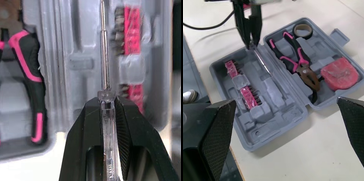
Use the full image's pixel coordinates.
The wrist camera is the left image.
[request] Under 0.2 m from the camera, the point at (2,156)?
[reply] Yep
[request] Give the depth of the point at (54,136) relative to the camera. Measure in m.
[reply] 0.141 m
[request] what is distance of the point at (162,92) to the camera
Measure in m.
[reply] 0.168 m
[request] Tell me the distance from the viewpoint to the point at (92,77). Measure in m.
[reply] 0.150 m
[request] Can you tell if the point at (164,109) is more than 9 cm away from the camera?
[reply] Yep
